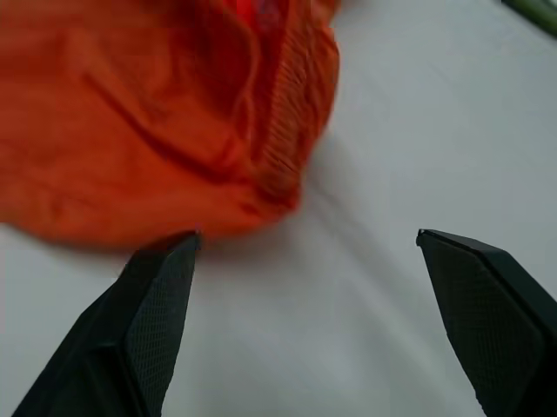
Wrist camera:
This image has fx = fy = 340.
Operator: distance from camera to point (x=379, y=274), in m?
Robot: 0.18
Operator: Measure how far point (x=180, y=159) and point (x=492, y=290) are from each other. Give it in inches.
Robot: 6
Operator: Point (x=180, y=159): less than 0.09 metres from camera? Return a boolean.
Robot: false
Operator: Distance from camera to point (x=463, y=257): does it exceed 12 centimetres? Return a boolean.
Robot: false
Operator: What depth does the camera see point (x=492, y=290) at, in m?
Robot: 0.07
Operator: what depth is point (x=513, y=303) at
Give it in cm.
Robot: 6
